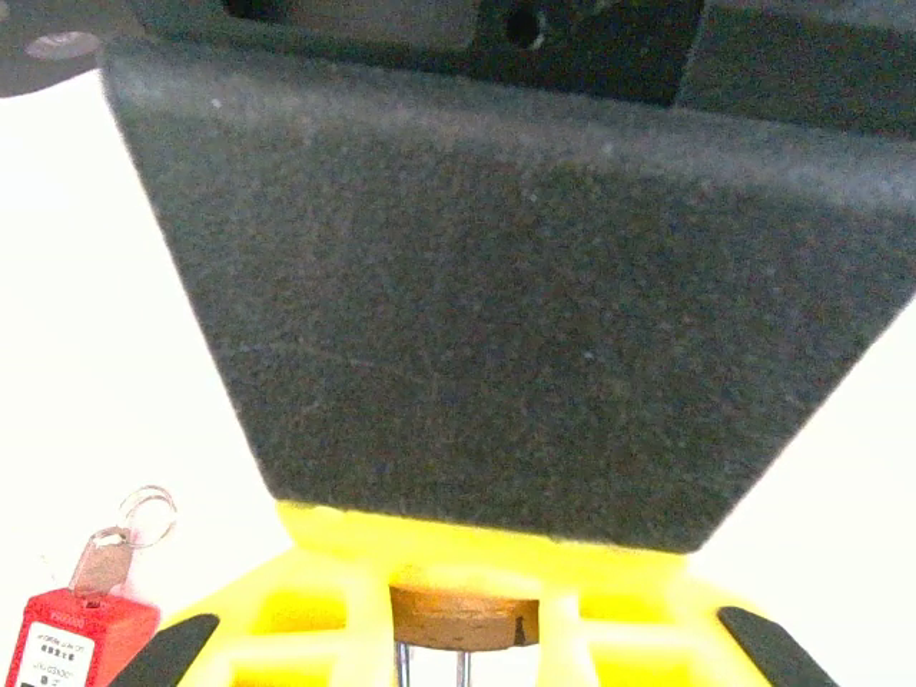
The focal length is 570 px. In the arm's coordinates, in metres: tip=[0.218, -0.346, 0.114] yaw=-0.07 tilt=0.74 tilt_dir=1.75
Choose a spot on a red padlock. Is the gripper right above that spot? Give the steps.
Red padlock: at (72, 647)
Where the gripper would land: (534, 521)
Error right in the picture ≈ -0.155 m
Error up in the picture ≈ -0.040 m
Picture right, in the arm's axes = (cos(yaw), sin(yaw)) = (cos(-0.07), sin(-0.07)) = (0.998, -0.070)
Picture up, in the arm's axes = (-sin(yaw), cos(yaw)) = (0.070, 0.998)
Move = error right × picture right + error up × picture up = -0.155 × (0.998, -0.070) + (-0.040) × (0.070, 0.998) = (-0.157, -0.029) m
New position = tip + move = (0.218, -0.346) + (-0.157, -0.029) = (0.061, -0.375) m
Length of the move = √((-0.157)² + (-0.029)²) = 0.160 m
Lined up (within 0.02 m)? 0.160 ≥ 0.02, so no
